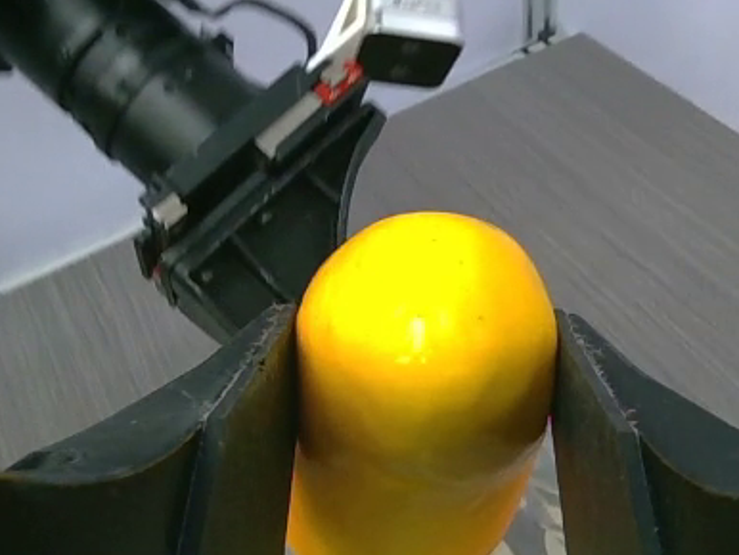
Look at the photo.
> Camera distance of point 692,519? In cm, please. Reply in plain English.
It's 6.8 cm away.
> Which is further into the scene, point 337,356 or point 452,123? Reply in plain English.
Point 452,123 lies farther out.
> Tell me how far into the scene point 644,69 sits, measured from the camera. In cm, please. Reply in plain English.
Around 75.1 cm.
> Is point 598,140 in front of point 378,322, as seen from the camera? (yes/no)
No.
> What's the depth of point 175,27 in this frame? In cm, please. Reply in plain English.
Looks like 27.8 cm.
